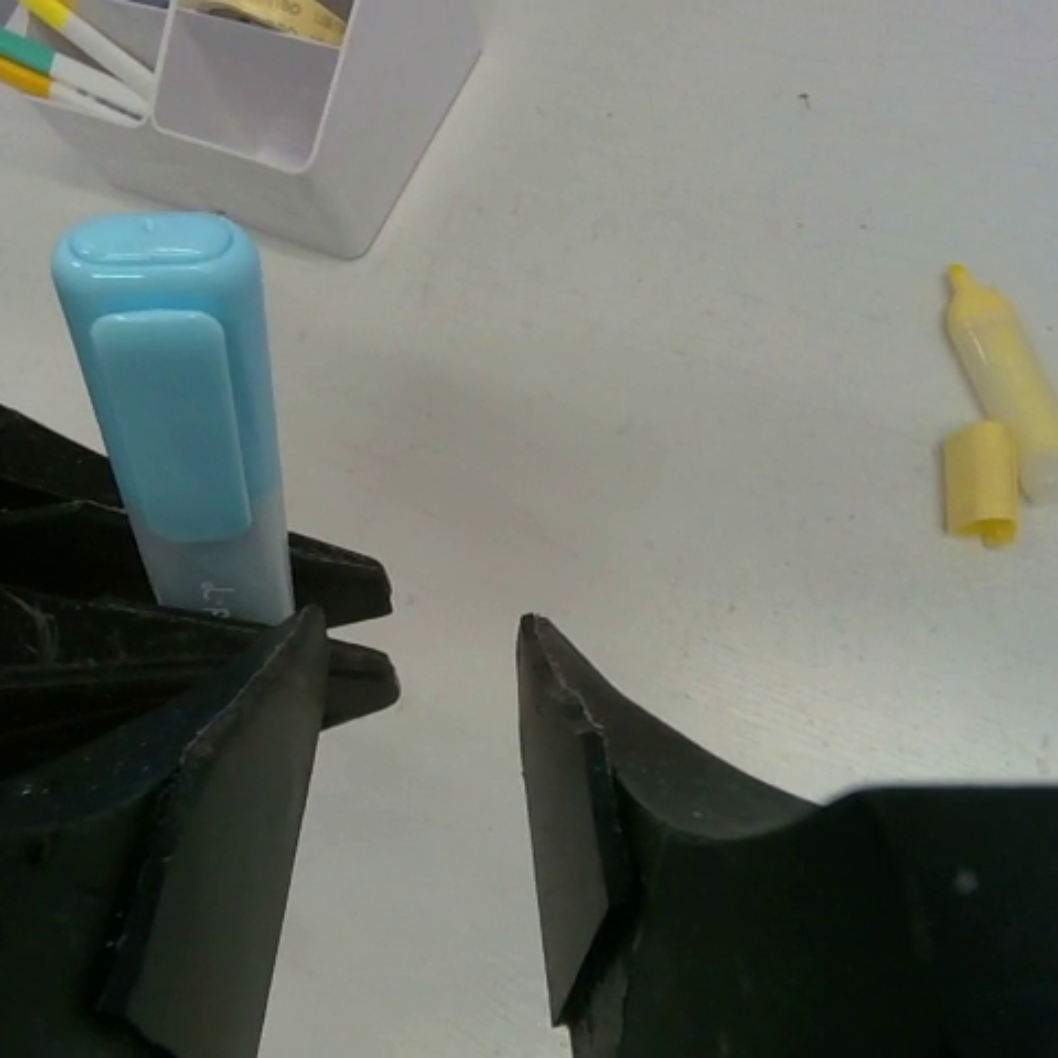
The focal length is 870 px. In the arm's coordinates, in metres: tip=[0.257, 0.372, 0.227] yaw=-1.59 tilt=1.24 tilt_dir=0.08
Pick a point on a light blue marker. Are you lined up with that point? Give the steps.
Light blue marker: pixel (157, 287)
Going straight down, the gripper lands at: (588, 752)
Error right in the image ≈ -0.008 m
Error up in the image ≈ 0.026 m
Image right, in the arm's axes = (cos(yaw), sin(yaw)) = (cos(-1.59), sin(-1.59)) = (-0.019, -1.000)
Image up, in the arm's axes = (-sin(yaw), cos(yaw)) = (1.000, -0.019)
Move = error right · image right + error up · image up = -0.008 · (-0.019, -1.000) + 0.026 · (1.000, -0.019) = (0.026, 0.008) m
Goal = tip + move = (0.257, 0.372) + (0.026, 0.008) = (0.283, 0.380) m
Distance to move = √(0.026² + 0.008²) = 0.027 m
Lined up (within 0.02 m)? 0.027 ≥ 0.02, so no
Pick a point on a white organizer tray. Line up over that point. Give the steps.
White organizer tray: pixel (289, 133)
Going straight down, the gripper lands at: (588, 752)
Error right in the image ≈ -0.130 m
Error up in the image ≈ 0.301 m
Image right, in the arm's axes = (cos(yaw), sin(yaw)) = (cos(-1.59), sin(-1.59)) = (-0.019, -1.000)
Image up, in the arm's axes = (-sin(yaw), cos(yaw)) = (1.000, -0.019)
Move = error right · image right + error up · image up = -0.130 · (-0.019, -1.000) + 0.301 · (1.000, -0.019) = (0.303, 0.124) m
Goal = tip + move = (0.257, 0.372) + (0.303, 0.124) = (0.560, 0.496) m
Distance to move = √(0.303² + 0.124²) = 0.327 m
Lined up already (within 0.02 m)? 0.327 ≥ 0.02, so no
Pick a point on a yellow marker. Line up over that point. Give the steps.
Yellow marker: pixel (990, 342)
Going straight down, the gripper lands at: (588, 752)
Error right in the image ≈ 0.163 m
Error up in the image ≈ 0.148 m
Image right, in the arm's axes = (cos(yaw), sin(yaw)) = (cos(-1.59), sin(-1.59)) = (-0.019, -1.000)
Image up, in the arm's axes = (-sin(yaw), cos(yaw)) = (1.000, -0.019)
Move = error right · image right + error up · image up = 0.163 · (-0.019, -1.000) + 0.148 · (1.000, -0.019) = (0.145, -0.166) m
Goal = tip + move = (0.257, 0.372) + (0.145, -0.166) = (0.402, 0.206) m
Distance to move = √(0.145² + (-0.166)²) = 0.220 m
Lined up already (within 0.02 m)? 0.220 ≥ 0.02, so no
